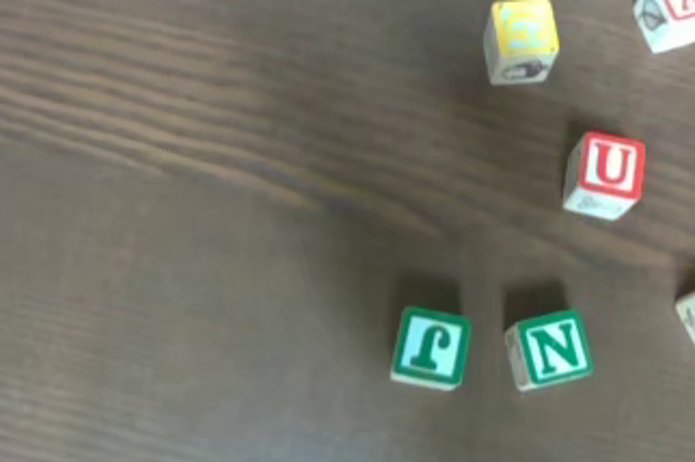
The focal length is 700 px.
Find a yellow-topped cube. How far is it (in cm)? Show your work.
Location: (521, 29)
Edges: (521, 1), (521, 83)
Size in pixels = 83 - 1 = 82 px
Real size: about 4.0 cm
Distance = focal length * real size / size in pixels = 700 * 4.0 / 82 = 34.1 cm
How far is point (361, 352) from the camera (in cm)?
33.1
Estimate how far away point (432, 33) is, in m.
0.375
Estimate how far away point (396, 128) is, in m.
0.360
